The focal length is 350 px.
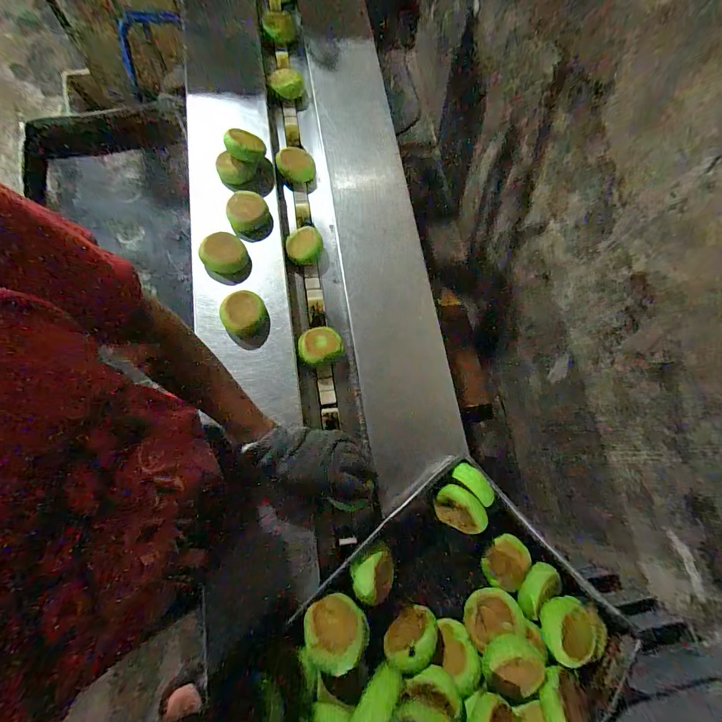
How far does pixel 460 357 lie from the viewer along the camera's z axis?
1516 mm

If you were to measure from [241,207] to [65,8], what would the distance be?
103.1cm

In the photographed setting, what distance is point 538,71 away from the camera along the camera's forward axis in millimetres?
1092

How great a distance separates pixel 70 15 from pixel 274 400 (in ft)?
4.43

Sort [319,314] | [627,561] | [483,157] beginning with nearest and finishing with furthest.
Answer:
1. [319,314]
2. [627,561]
3. [483,157]

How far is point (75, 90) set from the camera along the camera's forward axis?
138.4 cm

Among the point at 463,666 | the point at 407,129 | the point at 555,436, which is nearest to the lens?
the point at 463,666

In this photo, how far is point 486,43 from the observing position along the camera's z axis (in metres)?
1.32

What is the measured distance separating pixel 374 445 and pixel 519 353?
88.8 cm

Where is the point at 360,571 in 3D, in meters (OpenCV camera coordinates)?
(0.000, 0.291, 0.480)

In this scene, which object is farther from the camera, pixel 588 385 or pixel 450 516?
pixel 588 385

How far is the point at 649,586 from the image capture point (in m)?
0.83

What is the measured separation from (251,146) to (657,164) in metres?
0.88

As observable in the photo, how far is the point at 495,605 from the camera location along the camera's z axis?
493 millimetres

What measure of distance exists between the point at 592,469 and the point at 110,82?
1969 mm

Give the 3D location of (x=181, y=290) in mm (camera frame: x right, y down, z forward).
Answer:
(-403, -157, 779)

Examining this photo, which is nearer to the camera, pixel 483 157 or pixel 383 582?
pixel 383 582

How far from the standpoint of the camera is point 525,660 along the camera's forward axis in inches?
17.03

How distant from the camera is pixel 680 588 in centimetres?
77.7

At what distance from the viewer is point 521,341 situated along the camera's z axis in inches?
49.75

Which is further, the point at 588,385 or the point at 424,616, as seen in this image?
the point at 588,385

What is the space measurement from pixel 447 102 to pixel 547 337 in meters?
1.13

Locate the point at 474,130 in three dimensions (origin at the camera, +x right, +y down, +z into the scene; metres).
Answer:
(0.484, -0.982, 1.476)
